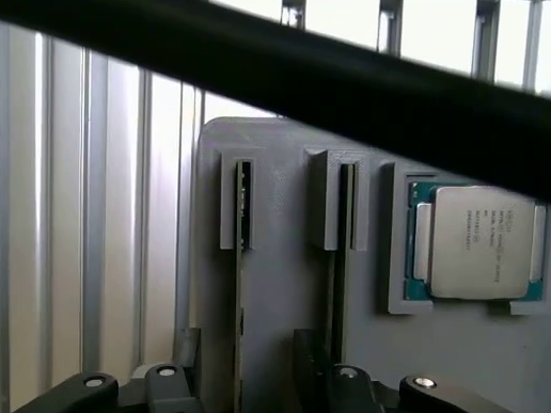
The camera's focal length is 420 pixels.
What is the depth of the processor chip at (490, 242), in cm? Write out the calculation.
True size ≈ 4.9 cm
Opposite edges: (409, 240), (538, 244)
Apparent size = √((538 - 409)² + (244 - 240)²) = 129 px
Distance = focal length · true size / apparent size = 420 · 4.9 / 129 = 16.0 cm
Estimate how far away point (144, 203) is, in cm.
17.5
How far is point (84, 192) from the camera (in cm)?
17.5
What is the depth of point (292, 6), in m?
0.172
